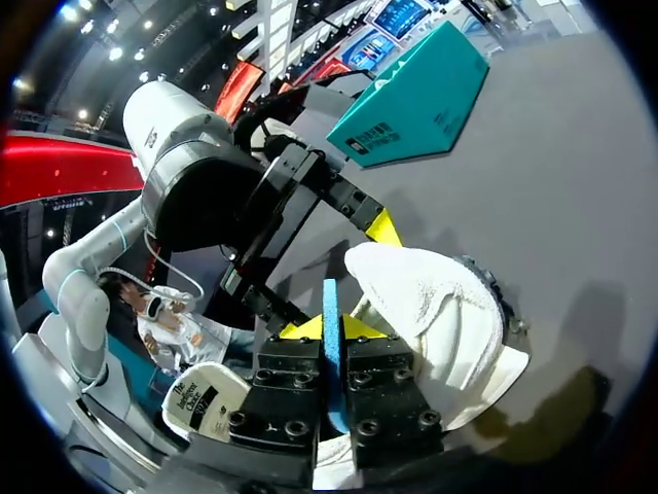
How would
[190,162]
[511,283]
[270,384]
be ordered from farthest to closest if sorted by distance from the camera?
[511,283]
[190,162]
[270,384]

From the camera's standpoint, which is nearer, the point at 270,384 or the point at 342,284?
the point at 270,384

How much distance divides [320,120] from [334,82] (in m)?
0.615

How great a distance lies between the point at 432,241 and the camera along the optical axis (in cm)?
22.6

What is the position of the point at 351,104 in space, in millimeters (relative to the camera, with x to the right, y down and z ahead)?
(58, -443, 631)

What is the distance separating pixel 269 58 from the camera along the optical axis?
5269 mm

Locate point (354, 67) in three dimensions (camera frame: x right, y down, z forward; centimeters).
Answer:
(68.8, -569.5, 567.7)

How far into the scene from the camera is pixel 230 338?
3.877 ft

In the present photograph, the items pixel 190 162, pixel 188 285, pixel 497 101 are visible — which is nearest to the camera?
pixel 190 162

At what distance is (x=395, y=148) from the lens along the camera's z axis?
0.387m

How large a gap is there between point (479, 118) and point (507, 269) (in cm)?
25.8

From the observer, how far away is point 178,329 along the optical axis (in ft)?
3.307

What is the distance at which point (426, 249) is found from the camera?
0.228 meters

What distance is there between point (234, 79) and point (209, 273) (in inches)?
244.71

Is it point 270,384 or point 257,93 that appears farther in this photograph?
point 257,93

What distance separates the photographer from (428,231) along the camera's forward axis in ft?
0.794

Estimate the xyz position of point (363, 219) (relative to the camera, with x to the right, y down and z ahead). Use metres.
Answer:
(0.018, -0.011, 0.134)

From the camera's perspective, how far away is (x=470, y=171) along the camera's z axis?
0.222 m

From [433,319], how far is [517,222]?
14.1cm

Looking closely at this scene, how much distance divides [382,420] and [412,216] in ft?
0.880

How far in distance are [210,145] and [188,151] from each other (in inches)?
0.78

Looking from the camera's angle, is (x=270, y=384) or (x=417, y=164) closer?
(x=270, y=384)

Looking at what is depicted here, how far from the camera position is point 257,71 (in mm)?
5066
